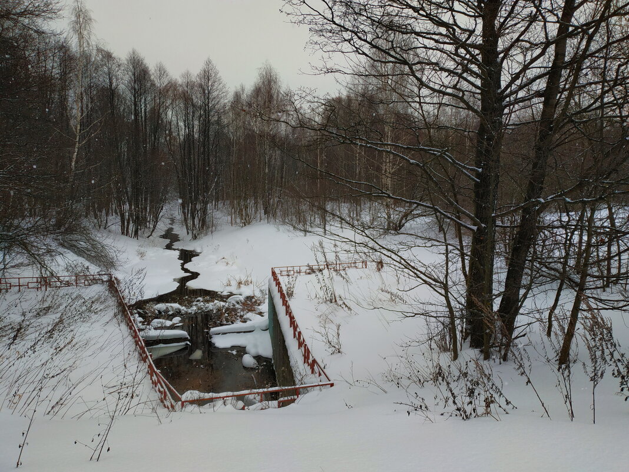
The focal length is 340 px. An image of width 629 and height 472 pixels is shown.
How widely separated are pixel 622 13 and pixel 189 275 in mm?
20323

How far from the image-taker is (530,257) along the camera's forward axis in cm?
527

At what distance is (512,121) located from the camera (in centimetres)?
568

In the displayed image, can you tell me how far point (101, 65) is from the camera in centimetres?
2481

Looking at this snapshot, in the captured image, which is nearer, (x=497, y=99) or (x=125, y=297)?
(x=497, y=99)

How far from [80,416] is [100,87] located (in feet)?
91.9

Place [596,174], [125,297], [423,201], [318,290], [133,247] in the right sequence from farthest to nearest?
[133,247] > [125,297] > [318,290] > [423,201] > [596,174]

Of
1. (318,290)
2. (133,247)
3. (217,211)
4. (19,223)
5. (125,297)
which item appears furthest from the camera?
(217,211)

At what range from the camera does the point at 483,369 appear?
510 cm

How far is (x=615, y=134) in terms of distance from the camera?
4535 millimetres

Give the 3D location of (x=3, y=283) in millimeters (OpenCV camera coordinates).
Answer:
(-12727, 1954, 13984)

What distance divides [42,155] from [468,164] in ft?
33.8

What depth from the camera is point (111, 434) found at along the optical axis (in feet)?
11.3

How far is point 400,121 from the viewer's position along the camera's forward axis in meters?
5.56

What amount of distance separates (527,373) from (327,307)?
6401mm

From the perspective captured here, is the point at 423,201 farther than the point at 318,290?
No

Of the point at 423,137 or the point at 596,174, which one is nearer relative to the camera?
the point at 596,174

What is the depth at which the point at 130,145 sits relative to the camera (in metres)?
27.8

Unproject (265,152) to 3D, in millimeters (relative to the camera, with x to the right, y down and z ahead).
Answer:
(-4137, -7120, 29062)

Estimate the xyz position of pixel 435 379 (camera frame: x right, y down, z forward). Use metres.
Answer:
(1.67, 1.98, 4.70)

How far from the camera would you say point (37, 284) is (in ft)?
49.8

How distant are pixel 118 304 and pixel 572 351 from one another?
535 inches

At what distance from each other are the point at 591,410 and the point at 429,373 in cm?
255
